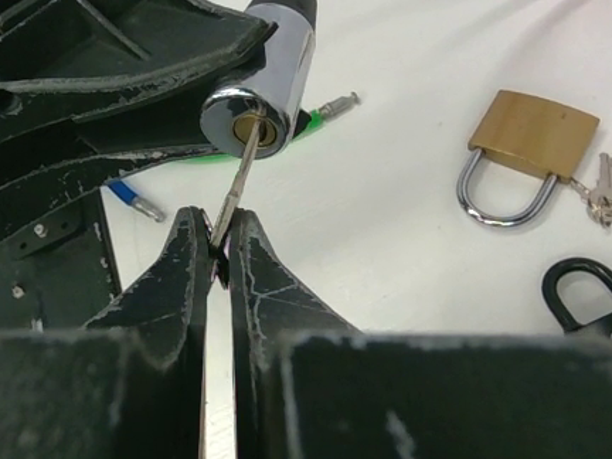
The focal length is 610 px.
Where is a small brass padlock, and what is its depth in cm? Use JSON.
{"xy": [534, 135], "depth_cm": 40.3}
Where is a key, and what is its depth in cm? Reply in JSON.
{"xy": [605, 196], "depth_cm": 37.6}
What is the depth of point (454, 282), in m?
0.39
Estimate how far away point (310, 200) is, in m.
0.45
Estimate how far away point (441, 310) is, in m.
0.38
